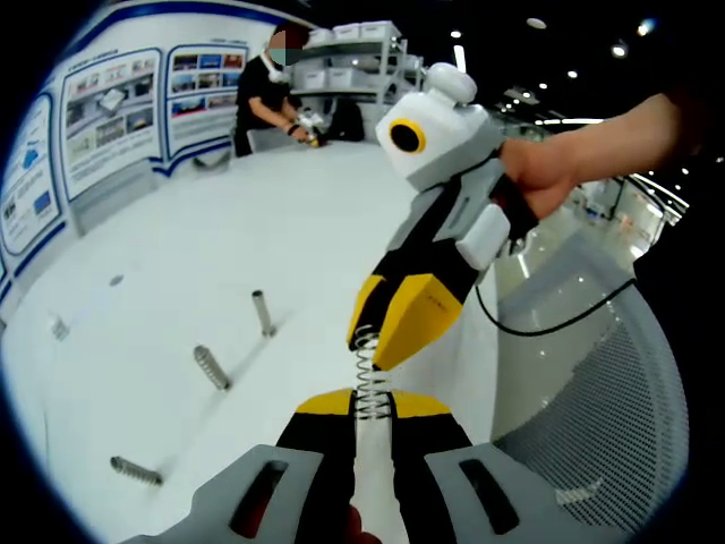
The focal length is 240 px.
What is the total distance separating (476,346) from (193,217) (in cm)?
61.3

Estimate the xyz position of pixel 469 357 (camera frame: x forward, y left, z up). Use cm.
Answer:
(23.3, -11.1, -8.6)

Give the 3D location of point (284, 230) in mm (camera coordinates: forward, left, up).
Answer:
(414, 148, 85)

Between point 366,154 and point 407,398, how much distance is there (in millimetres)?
1214

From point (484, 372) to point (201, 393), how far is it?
0.284 metres

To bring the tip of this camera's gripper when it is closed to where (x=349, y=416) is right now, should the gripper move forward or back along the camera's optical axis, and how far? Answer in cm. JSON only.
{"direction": "back", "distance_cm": 3.9}

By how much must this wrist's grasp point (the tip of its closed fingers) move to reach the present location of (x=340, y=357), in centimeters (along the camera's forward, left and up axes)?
(11.0, 2.9, -2.0)

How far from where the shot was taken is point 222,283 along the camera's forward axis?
0.288m

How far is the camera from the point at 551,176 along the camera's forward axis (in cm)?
13.5

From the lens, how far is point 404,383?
20.6cm

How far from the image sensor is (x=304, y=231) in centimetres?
41.5

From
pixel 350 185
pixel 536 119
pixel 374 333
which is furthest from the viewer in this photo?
pixel 536 119

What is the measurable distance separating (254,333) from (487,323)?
0.276 meters

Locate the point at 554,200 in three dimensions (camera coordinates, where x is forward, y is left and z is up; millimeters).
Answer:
(145, -153, 63)

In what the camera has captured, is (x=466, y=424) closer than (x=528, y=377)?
Yes

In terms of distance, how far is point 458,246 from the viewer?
0.108 m

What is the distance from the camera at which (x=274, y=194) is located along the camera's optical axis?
0.565m

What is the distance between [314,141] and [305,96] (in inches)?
61.78

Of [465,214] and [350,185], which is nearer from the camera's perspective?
[465,214]

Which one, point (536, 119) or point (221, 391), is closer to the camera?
point (221, 391)

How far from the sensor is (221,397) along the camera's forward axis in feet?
0.561

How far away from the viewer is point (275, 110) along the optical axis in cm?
110.8

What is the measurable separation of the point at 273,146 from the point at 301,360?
1440mm

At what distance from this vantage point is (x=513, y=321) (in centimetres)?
27.2

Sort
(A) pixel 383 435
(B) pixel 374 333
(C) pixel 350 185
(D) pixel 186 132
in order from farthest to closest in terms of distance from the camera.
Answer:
(D) pixel 186 132
(C) pixel 350 185
(A) pixel 383 435
(B) pixel 374 333

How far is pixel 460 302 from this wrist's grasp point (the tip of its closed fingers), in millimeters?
63

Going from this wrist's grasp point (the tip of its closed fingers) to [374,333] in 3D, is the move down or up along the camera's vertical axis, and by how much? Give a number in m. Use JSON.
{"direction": "up", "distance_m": 0.028}
